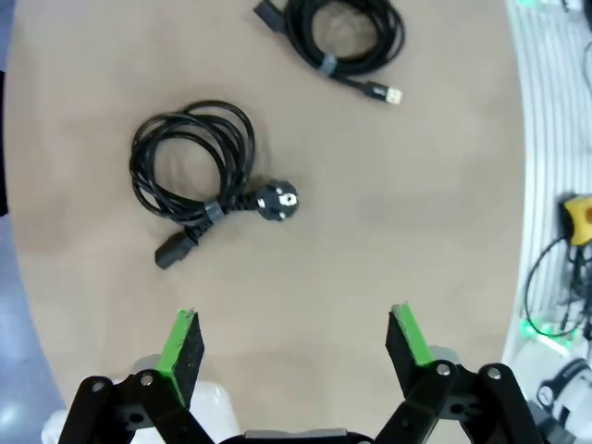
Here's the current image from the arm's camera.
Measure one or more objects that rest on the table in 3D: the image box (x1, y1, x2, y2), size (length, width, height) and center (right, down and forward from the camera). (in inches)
black power cord: [130, 101, 299, 269], [5.4, 5.0, 1.3], [-3.3, -1.7, 11.0] in

